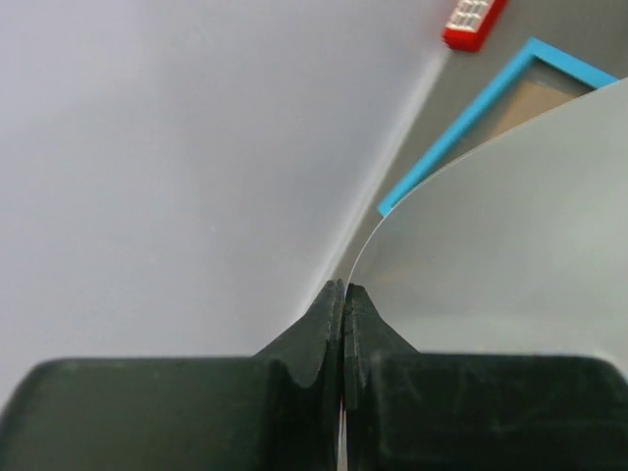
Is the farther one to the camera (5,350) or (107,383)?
(5,350)

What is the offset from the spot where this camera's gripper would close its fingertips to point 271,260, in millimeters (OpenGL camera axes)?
(-77, -21, -535)

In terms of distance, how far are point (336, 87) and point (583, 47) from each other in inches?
13.60

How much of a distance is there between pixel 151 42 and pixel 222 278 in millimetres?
323

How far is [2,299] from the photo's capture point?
499mm

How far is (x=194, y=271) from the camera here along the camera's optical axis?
61.4 cm

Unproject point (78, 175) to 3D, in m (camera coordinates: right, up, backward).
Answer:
(-0.259, 0.067, -0.492)

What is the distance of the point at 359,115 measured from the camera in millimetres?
670

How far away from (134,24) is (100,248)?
259 millimetres

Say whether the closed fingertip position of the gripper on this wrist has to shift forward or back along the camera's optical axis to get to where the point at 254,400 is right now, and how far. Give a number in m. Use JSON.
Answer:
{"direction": "back", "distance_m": 0.116}

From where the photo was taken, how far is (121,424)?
3.2cm

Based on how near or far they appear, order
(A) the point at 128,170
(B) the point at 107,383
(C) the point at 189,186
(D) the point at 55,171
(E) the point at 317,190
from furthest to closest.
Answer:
(E) the point at 317,190, (C) the point at 189,186, (A) the point at 128,170, (D) the point at 55,171, (B) the point at 107,383

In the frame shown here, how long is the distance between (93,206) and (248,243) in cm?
21.3

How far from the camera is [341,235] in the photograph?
0.74 meters

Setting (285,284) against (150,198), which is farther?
(285,284)

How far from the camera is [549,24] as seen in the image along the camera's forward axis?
0.59 metres

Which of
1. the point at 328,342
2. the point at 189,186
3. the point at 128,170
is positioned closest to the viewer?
the point at 328,342

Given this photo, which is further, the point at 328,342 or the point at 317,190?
the point at 317,190

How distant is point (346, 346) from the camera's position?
88mm

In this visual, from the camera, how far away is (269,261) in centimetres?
68.4

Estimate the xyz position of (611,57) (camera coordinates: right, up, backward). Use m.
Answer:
(0.387, 0.232, -0.516)

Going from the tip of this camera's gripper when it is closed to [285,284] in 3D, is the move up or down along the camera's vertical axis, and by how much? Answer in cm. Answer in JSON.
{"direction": "down", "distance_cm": 6.3}

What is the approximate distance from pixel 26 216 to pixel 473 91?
62.0cm

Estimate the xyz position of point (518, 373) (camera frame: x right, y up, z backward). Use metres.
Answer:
(0.016, -0.011, -0.033)

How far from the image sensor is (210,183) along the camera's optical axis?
1.895ft

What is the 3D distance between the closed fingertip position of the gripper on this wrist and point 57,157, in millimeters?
445
